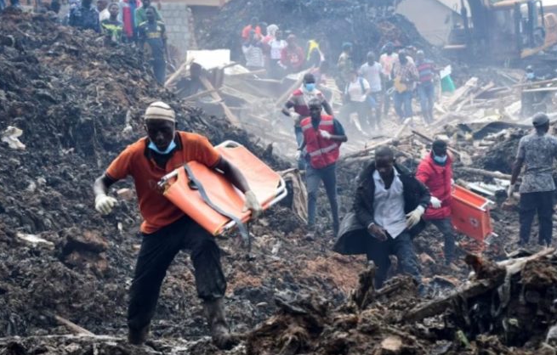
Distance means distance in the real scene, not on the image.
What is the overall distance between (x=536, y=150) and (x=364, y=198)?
162 inches

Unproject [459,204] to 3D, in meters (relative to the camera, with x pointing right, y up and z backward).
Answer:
(2.33, -0.35, -12.38)

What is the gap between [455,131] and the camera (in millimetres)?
19480

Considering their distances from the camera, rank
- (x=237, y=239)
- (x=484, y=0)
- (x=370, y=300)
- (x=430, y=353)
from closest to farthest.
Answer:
(x=430, y=353), (x=370, y=300), (x=237, y=239), (x=484, y=0)

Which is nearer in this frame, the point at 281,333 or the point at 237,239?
the point at 281,333

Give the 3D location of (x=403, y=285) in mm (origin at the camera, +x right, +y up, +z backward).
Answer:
(896, -777, -6882)

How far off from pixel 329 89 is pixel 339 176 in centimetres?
1149

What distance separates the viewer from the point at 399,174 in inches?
374

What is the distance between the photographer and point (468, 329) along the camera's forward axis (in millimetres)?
5945

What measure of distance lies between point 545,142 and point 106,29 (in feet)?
37.8

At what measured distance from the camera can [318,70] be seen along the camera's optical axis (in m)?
28.7

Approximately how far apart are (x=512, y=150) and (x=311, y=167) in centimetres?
471

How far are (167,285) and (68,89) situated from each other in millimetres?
7223

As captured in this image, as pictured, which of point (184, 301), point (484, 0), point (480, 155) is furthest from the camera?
point (484, 0)

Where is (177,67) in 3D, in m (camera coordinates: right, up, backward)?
(-2.69, 2.93, -25.54)

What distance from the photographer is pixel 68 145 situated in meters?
13.9

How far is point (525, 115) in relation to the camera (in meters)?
25.5

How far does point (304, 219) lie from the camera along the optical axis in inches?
551

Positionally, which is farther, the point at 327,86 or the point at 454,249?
the point at 327,86

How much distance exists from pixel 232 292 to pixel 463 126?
1080cm

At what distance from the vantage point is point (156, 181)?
22.9 ft

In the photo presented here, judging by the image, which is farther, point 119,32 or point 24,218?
point 119,32

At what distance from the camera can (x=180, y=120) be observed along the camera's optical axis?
16047mm
